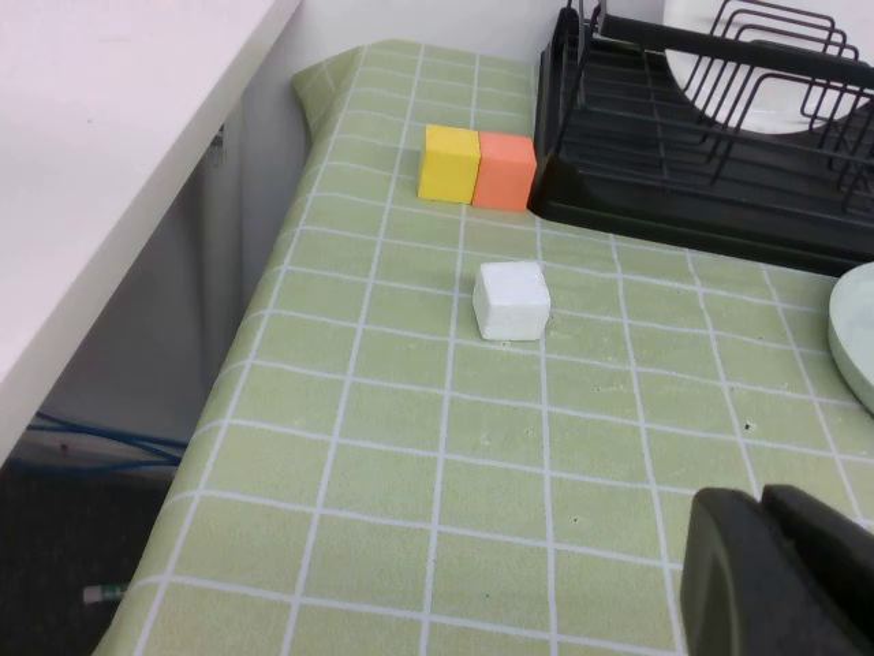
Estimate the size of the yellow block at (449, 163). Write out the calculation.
Physical size ≈ 4.9 cm
Opposite edges: (445, 200), (454, 127)
Size in the image = √((454 - 445)² + (200 - 127)²) = 74 px
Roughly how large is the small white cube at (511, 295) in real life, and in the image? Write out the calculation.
Physical size ≈ 4.3 cm
Opposite edges: (511, 263), (511, 339)
Size in the image = 339 - 263 = 76 px
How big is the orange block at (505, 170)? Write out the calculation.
Physical size ≈ 4.9 cm
Opposite edges: (501, 208), (509, 134)
Size in the image = √((509 - 501)² + (208 - 134)²) = 74 px
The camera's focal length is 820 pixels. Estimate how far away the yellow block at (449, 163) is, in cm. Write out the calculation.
Distance from the camera = focal length × physical size / size in the image = 820 × 4.9 / 74 = 54.3 cm
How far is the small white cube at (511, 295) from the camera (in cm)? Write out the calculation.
Distance from the camera = focal length × physical size / size in the image = 820 × 4.3 / 76 = 46.4 cm
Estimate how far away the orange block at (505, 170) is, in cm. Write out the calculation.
Distance from the camera = focal length × physical size / size in the image = 820 × 4.9 / 74 = 54.3 cm
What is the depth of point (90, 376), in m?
1.090
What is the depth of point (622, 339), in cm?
47.1
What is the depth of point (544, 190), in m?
0.549
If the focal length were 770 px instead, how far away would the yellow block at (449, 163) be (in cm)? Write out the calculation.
Distance from the camera = focal length × physical size / size in the image = 770 × 4.9 / 74 = 51.0 cm
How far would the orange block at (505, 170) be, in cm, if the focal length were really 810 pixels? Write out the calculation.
Distance from the camera = focal length × physical size / size in the image = 810 × 4.9 / 74 = 53.6 cm
